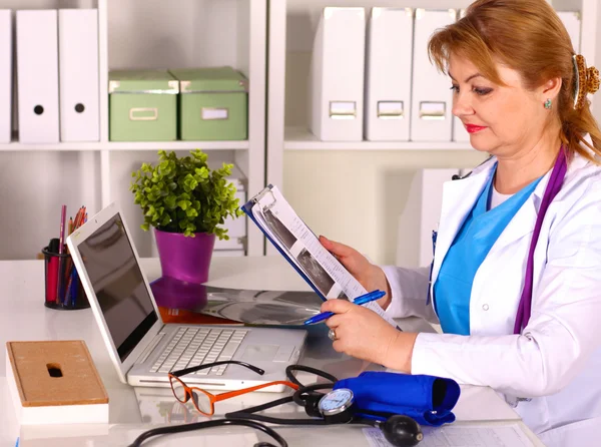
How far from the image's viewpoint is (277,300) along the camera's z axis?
5.37 ft

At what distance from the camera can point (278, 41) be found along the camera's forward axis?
103 inches

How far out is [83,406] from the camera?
1.10m

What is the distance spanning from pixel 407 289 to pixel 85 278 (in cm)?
70

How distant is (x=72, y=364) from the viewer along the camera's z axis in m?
1.23

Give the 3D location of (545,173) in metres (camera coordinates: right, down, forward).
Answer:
(0.44, -0.09, 1.54)

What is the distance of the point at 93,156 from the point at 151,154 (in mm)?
201

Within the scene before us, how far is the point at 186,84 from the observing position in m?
2.60

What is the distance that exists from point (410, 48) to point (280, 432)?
1.76 metres

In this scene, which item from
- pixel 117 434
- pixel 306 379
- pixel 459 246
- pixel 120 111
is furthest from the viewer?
pixel 120 111

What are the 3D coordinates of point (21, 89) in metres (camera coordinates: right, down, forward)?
(-0.83, -0.40, 2.52)

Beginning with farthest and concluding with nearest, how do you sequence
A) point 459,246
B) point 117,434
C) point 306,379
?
point 459,246 → point 306,379 → point 117,434

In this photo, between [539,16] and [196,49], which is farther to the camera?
[196,49]

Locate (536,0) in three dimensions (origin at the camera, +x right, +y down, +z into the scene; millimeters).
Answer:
(411, -388, 1476)

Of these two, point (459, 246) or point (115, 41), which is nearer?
point (459, 246)

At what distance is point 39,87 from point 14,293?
3.21 feet

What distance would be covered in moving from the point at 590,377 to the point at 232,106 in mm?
1497

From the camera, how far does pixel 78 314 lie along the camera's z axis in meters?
1.61

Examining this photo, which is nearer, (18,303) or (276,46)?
(18,303)

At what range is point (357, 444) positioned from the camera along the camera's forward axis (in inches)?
42.2

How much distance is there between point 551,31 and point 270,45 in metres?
1.30

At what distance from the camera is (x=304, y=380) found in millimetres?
1294

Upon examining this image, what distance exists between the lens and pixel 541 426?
56.6 inches
